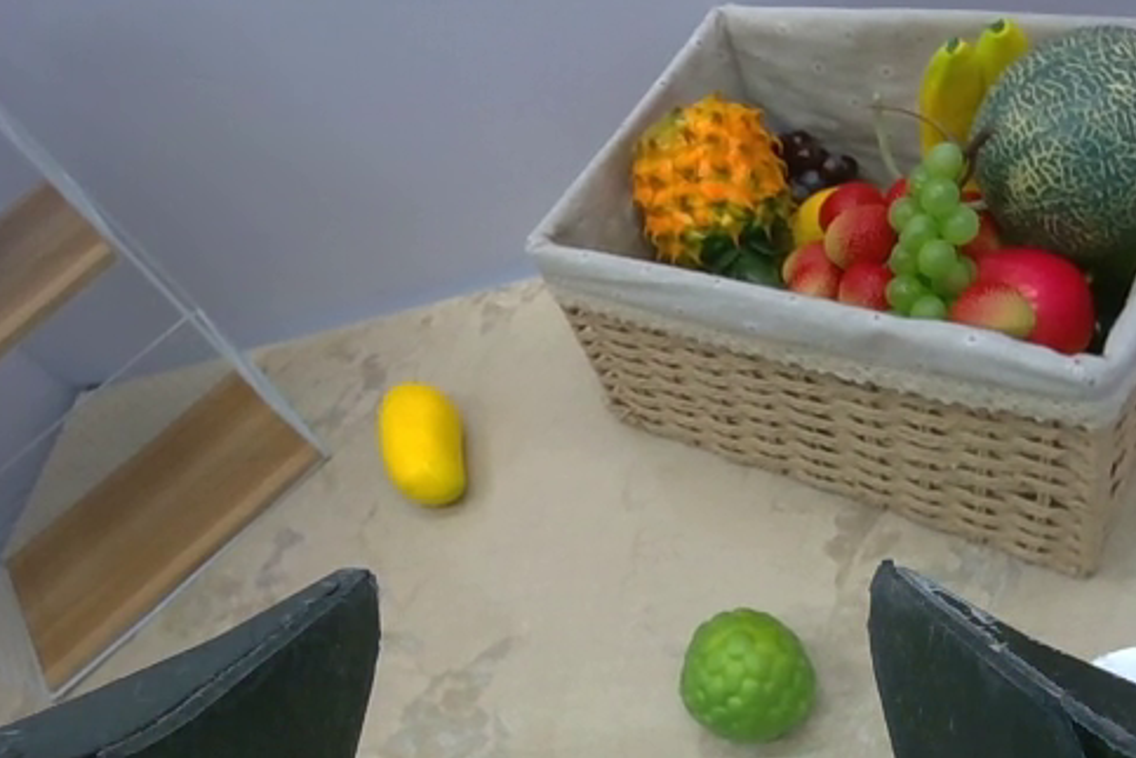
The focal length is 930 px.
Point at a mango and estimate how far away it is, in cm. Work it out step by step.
Pixel: (424, 460)
Opposite edges: (380, 448), (462, 441)
Apparent span = √((462 - 380)² + (448 - 441)²) = 82 px
Actual span ≈ 6.3 cm
Depth = focal length · actual span / apparent span = 930 · 6.3 / 82 = 71.5 cm
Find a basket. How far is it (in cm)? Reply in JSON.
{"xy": [993, 439], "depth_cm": 47.1}
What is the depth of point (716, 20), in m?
0.645
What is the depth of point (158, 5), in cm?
68.3
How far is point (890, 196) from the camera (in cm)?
54.9
